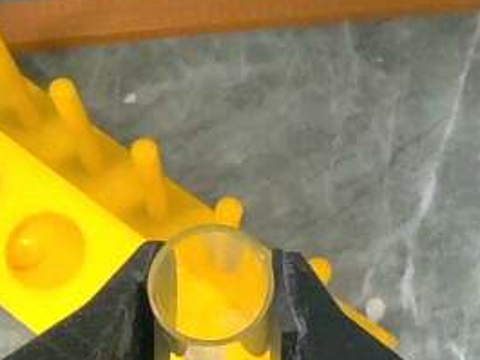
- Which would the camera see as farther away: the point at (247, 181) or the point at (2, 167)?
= point at (247, 181)
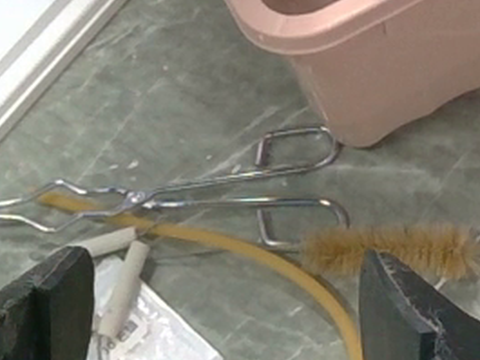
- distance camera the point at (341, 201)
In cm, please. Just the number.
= 43.7
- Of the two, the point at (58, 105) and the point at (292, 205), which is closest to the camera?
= point at (292, 205)
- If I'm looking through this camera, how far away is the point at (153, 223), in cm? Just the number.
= 45.6
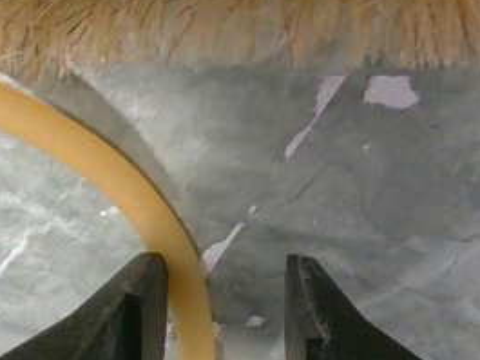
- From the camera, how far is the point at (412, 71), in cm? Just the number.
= 13.3
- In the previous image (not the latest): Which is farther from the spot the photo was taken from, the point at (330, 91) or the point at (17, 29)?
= point at (17, 29)
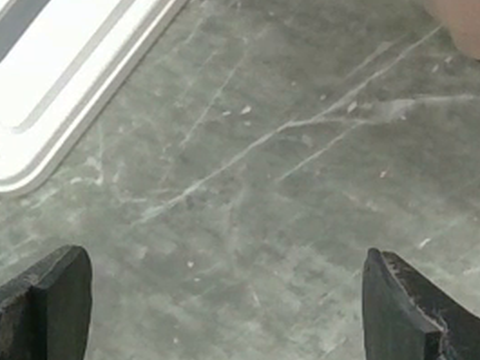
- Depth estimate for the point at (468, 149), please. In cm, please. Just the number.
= 41.9
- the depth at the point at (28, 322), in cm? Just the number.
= 11.9
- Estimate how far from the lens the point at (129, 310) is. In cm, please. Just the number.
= 45.8
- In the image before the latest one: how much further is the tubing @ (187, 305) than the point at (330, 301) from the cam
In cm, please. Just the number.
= 3.9
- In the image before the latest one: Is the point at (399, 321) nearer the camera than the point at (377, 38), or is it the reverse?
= point at (377, 38)
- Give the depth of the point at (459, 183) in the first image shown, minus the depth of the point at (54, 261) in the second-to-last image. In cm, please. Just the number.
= 17.3
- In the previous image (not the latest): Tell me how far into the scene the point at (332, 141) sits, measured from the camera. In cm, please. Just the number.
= 13.9
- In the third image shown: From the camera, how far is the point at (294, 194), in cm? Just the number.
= 14.4
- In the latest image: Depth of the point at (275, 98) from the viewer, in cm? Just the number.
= 48.2
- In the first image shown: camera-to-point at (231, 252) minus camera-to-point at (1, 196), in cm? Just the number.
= -9.3
